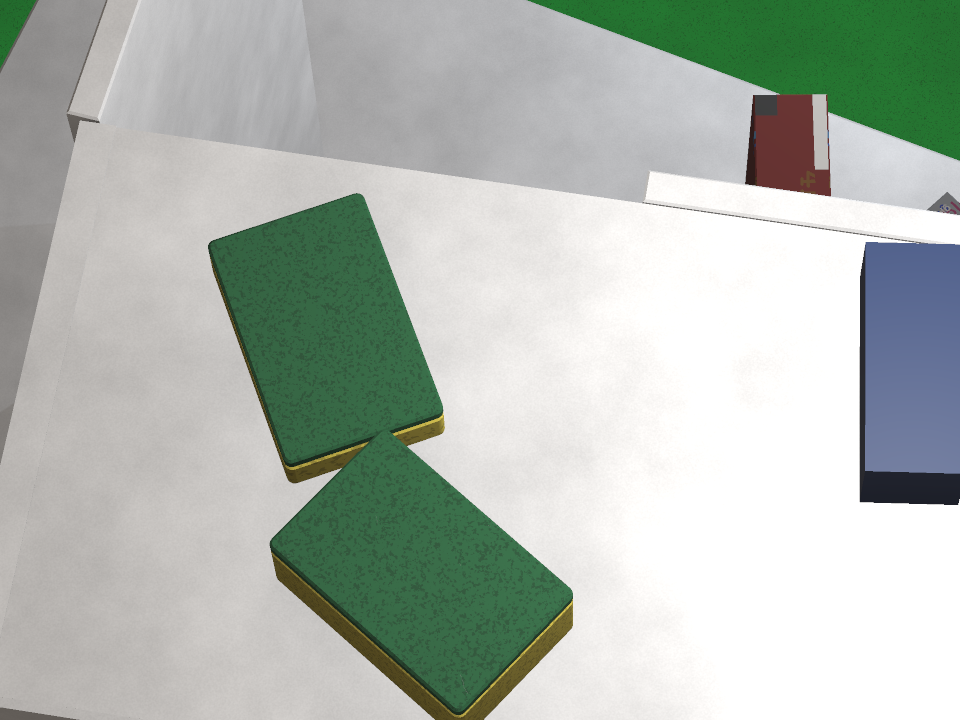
[INFO] the sponge at (422,582) distance from the surface at (838,254) (feet): 0.7
[INFO] viewer distance to the sponge at (422,582) (feet): 4.8
[INFO] the surface at (306,150) vs the block at (910,374) nearer camera: block at (910,374)
[INFO] the surface at (277,649) camera range (feet): 4.9
